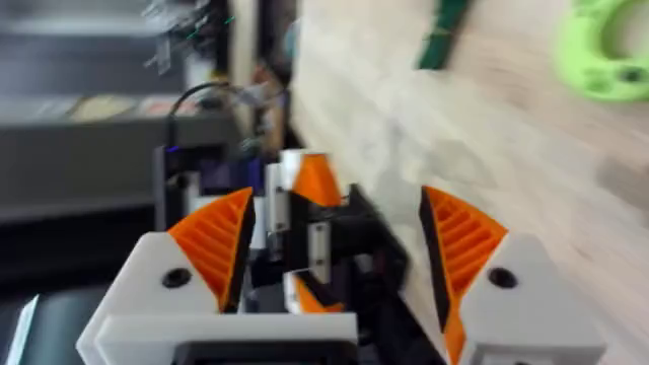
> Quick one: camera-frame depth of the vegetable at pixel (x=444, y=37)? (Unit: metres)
From where the picture was taken, the vegetable at pixel (x=444, y=37) is about 0.38 metres away.
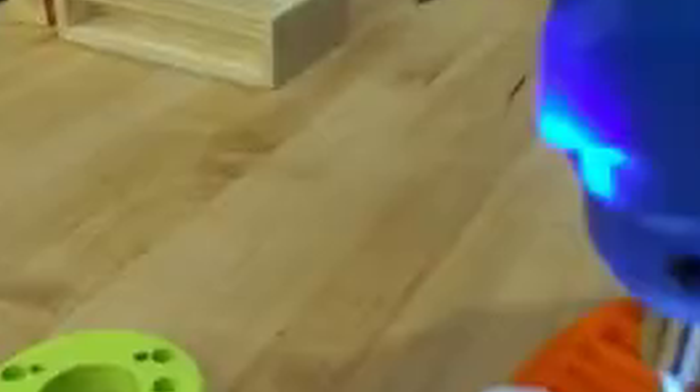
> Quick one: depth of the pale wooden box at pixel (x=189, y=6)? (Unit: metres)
From where the picture was taken, the pale wooden box at pixel (x=189, y=6) is about 0.70 metres away.
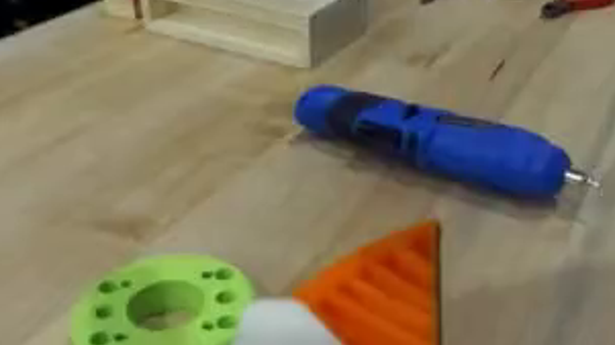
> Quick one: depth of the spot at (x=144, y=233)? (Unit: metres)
From where the picture was taken, the spot at (x=144, y=233) is about 0.47 metres away.
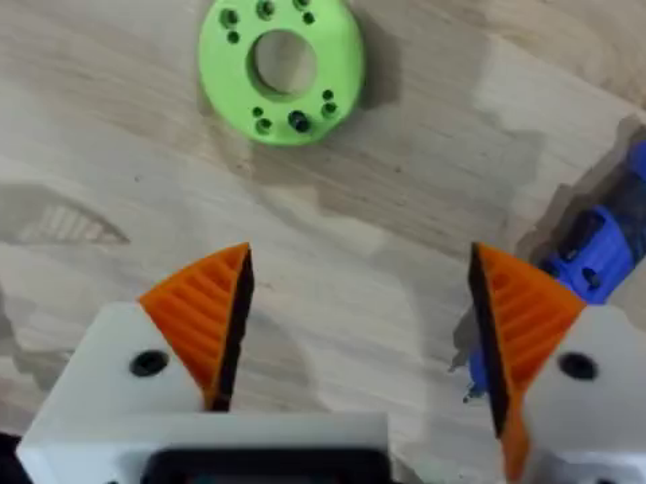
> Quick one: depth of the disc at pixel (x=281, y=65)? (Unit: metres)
From where the picture was taken, the disc at pixel (x=281, y=65) is about 0.28 metres away.
